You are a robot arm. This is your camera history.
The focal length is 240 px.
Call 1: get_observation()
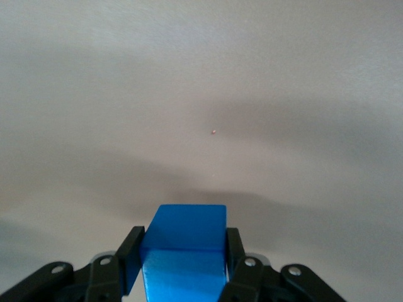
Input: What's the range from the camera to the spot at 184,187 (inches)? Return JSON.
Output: {"value_in": 9.1}
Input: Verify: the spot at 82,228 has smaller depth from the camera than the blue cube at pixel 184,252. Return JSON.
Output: {"value": false}
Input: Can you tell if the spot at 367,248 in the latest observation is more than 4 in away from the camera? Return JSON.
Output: {"value": true}
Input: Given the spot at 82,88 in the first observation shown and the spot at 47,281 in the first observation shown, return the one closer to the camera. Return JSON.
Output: {"value": "spot at 47,281 in the first observation shown"}
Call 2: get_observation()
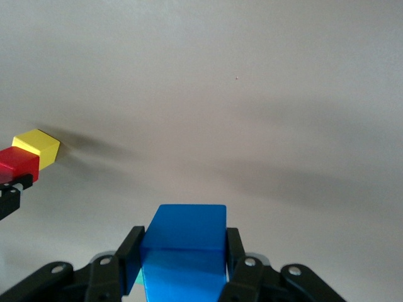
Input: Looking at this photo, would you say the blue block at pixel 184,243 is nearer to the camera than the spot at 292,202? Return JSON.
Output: {"value": true}
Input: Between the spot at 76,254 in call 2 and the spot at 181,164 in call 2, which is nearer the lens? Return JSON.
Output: {"value": "spot at 181,164 in call 2"}
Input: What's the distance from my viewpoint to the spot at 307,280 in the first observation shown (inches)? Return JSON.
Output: {"value_in": 3.9}
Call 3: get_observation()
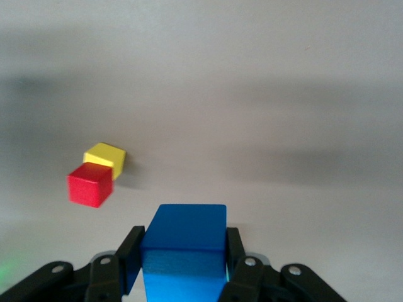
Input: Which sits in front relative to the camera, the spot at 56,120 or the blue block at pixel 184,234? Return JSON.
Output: {"value": "blue block at pixel 184,234"}
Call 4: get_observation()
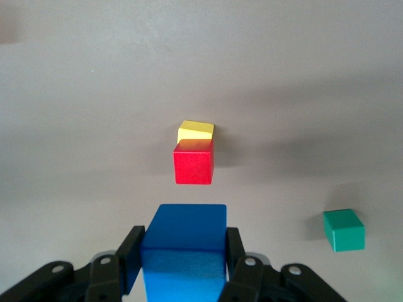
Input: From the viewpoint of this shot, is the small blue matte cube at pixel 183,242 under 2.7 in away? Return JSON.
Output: {"value": false}
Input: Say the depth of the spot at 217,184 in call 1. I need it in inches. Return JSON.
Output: {"value_in": 8.9}
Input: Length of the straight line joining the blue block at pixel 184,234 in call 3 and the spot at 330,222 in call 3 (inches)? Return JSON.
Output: {"value_in": 15.3}
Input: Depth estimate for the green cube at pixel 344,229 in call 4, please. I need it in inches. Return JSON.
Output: {"value_in": 15.5}
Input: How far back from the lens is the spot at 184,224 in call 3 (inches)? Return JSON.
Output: {"value_in": 6.1}
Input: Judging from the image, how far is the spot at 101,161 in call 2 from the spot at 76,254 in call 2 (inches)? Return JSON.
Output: {"value_in": 10.2}
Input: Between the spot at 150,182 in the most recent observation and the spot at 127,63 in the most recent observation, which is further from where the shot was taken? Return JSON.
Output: {"value": "spot at 150,182 in the most recent observation"}
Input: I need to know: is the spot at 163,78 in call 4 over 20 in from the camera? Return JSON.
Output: {"value": false}
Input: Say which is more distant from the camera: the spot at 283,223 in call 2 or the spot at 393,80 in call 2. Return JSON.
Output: {"value": "spot at 283,223 in call 2"}
